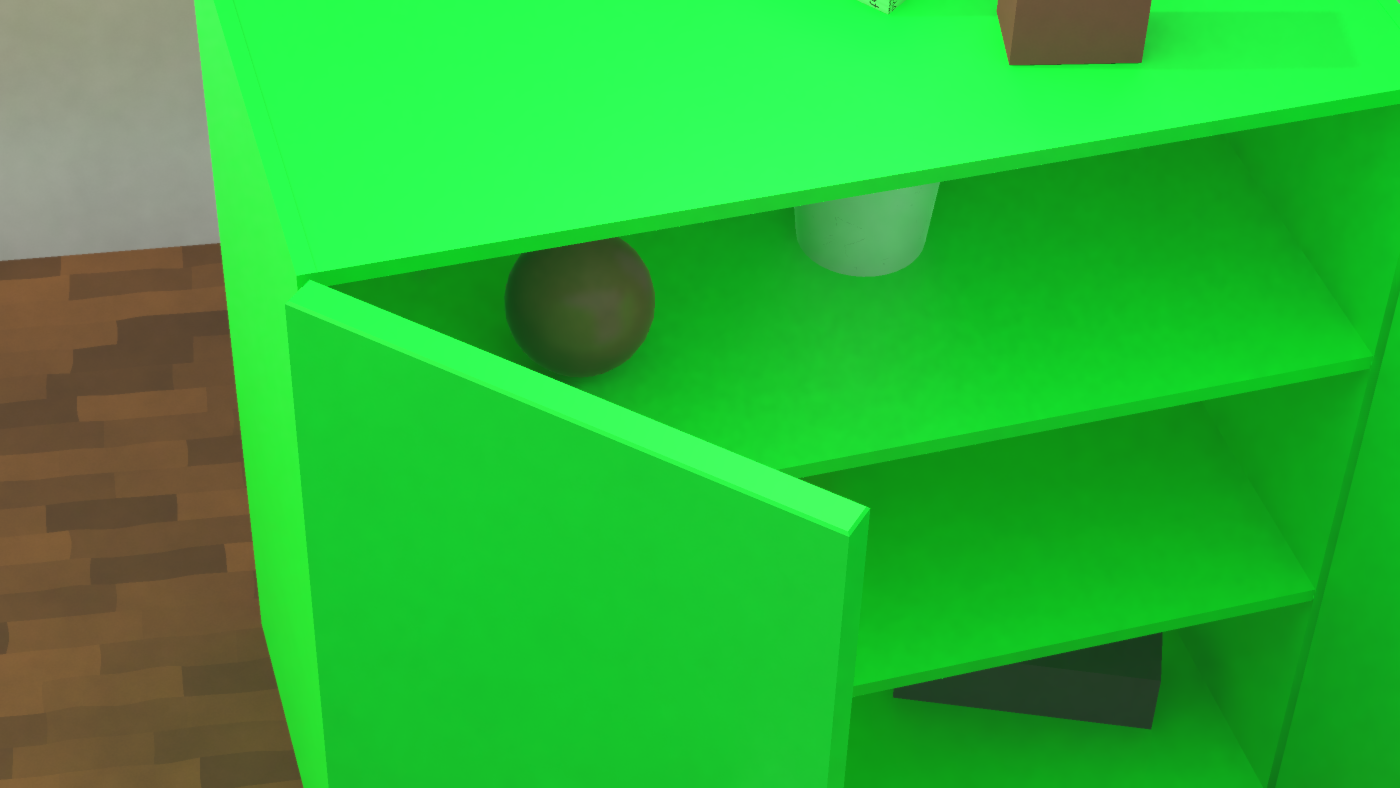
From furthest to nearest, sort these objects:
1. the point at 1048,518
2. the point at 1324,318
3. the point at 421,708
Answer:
the point at 1048,518
the point at 1324,318
the point at 421,708

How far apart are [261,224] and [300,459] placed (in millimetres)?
95

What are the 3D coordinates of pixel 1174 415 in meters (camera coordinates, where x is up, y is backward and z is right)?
(-0.010, -1.317, 0.210)

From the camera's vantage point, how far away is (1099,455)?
1297 mm

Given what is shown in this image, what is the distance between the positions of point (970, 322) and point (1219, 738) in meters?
0.299

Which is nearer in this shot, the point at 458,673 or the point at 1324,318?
the point at 458,673

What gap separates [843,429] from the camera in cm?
111.3

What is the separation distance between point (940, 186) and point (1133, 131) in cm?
19.2

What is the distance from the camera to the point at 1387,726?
47.07 inches

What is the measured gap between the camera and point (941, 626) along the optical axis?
1221mm

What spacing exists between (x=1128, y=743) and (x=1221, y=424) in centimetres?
15.6

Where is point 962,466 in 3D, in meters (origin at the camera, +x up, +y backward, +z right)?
(-0.031, -1.289, 0.114)

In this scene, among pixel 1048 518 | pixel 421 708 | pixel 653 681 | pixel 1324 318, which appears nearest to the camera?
pixel 653 681

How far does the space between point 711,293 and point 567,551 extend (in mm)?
228

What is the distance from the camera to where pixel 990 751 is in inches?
52.95

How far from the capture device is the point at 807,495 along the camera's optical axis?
90.1 cm

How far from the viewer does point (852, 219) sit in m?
1.153

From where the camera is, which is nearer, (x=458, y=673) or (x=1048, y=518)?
(x=458, y=673)

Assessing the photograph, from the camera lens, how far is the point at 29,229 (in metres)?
1.695

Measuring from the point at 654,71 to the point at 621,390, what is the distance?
135 mm

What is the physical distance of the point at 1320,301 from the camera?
3.851ft

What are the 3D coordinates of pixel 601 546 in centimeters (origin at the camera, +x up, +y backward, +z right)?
(-4.9, -95.3, -3.2)
